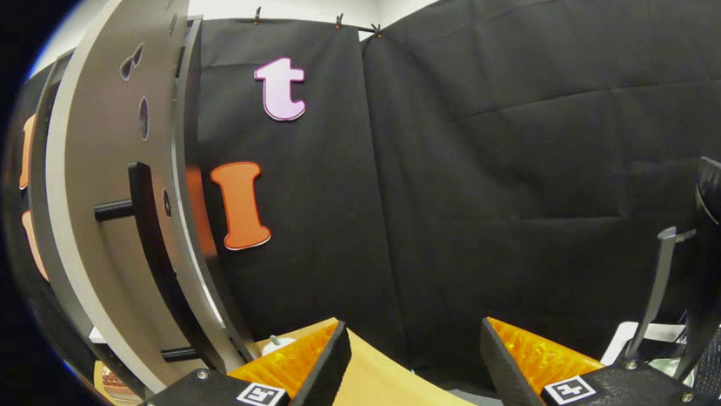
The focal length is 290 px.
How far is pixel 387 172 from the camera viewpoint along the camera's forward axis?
1.03 metres

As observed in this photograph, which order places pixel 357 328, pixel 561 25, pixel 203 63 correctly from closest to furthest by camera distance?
pixel 561 25 < pixel 203 63 < pixel 357 328

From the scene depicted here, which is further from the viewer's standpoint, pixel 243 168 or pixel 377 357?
pixel 243 168

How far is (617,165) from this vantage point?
397 mm

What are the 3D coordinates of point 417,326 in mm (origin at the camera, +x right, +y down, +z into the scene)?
(215, 588, 1022)

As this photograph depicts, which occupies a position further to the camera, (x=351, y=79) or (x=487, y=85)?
(x=351, y=79)

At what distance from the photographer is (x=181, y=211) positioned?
34.5cm

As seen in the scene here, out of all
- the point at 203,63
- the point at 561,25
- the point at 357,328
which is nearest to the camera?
the point at 561,25

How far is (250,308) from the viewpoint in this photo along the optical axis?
783 mm

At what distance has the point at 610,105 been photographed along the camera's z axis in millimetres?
382

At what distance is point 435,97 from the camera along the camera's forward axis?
81.5 cm

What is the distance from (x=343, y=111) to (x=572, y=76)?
79.9cm

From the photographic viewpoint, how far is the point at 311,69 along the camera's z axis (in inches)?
36.86

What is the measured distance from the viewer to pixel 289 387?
0.09 metres

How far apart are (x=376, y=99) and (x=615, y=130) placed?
2.847 ft

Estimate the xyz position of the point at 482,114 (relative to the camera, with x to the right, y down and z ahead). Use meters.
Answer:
(0.333, -0.285, 0.673)

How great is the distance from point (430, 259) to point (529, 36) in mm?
863

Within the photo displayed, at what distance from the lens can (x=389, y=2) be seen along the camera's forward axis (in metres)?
1.46

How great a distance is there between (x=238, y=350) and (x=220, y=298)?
0.12 metres

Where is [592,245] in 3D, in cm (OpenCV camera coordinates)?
(53.5, 11.9, 46.3)

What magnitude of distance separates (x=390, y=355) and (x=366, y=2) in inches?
97.36

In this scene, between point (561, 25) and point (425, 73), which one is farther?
point (425, 73)

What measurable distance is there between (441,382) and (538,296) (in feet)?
2.60
